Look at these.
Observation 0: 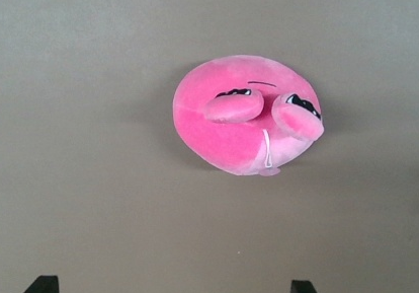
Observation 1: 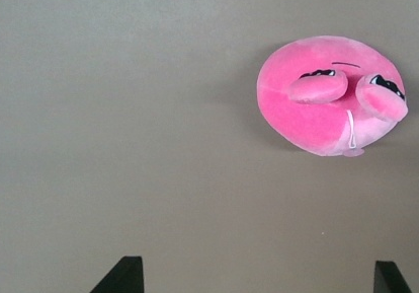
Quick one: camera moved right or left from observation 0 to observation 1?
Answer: left
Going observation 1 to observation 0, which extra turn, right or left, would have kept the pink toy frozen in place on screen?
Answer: left
